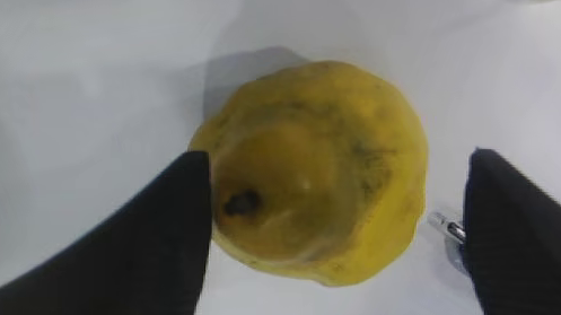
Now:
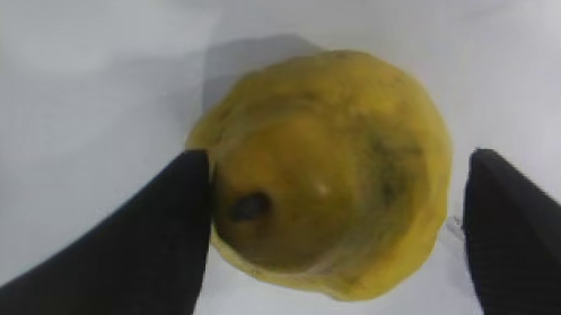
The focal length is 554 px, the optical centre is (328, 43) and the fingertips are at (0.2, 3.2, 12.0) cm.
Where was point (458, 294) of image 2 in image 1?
[442, 283]
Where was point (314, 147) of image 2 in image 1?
[299, 150]
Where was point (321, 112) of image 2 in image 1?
[306, 118]
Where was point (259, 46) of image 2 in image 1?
[253, 59]
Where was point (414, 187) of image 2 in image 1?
[391, 184]
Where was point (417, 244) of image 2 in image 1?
[395, 235]
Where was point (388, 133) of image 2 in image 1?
[367, 136]
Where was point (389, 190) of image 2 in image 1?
[367, 186]
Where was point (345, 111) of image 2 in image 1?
[329, 116]
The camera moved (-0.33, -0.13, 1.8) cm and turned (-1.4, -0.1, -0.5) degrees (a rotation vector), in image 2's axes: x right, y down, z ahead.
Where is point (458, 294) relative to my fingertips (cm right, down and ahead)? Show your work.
Match in image 1: (442, 283)
Lens distortion: small
Without the rotation = (442, 283) rotated by (1.4, 0.1, 0.5) degrees = (440, 268)
Shift in y = 268 - 294 = -26 px
Pixels from centre = 268 - 43 = 225 px
Depth = (focal length * move down - pixels from centre * move ahead) / shift = (554 * (-0.13) - 225 * 1.8) / (-26) = (-72.02 - 405) / (-26) = -477.02 / (-26) = 18.3 cm
Right of the camera = (x - centre x) * depth / focal length = (458 - 328) * 18.3 / 554 = 4.3 cm
Down from the camera = (y - centre y) * depth / focal length = (294 - 43) * 18.3 / 554 = 8.3 cm
Offset = (right, down, depth) - fingertips = (4.3, 8.3, 18.3) - (0.2, 3.2, 12.0) = (4.1, 5.1, 6.3) cm
Between the fingers? no
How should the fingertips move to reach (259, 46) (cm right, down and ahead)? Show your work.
Match in image 1: (253, 59)
Lens distortion: small
Without the rotation = (253, 59) rotated by (1.4, 0.1, 0.5) degrees = (254, 45)
Shift in x = 254 - 259 = -5 px, too small to triangulate
Estimated depth: about 18.5 cm
Right of the camera = (x - centre x) * depth / focal length = (259 - 328) * 18.5 / 554 = -2.3 cm
Down from the camera = (y - centre y) * depth / focal length = (46 - 43) * 18.5 / 554 = 0.1 cm
Offset = (right, down, depth) - fingertips = (-2.3, 0.1, 18.5) - (0.2, 3.2, 12.0) = (-2.5, -3.1, 6.5) cm
Between the fingers? no
